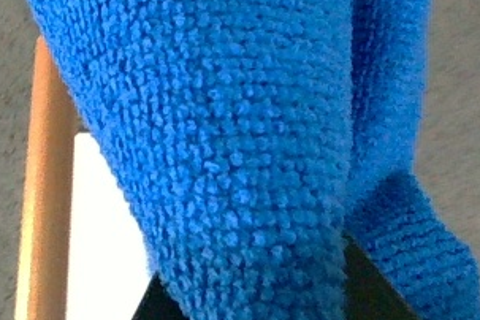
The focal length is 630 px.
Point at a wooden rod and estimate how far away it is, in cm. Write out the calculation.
Location: (43, 233)
Edges: (21, 237), (68, 240)
Apparent span = √((68 − 21)² + (240 − 237)²) = 47 px
Actual span ≈ 1.3 cm
Distance = focal length × actual span / apparent span = 630 × 1.3 / 47 = 17.4 cm
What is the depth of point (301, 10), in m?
0.083
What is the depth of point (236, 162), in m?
0.068
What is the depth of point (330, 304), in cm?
6.6
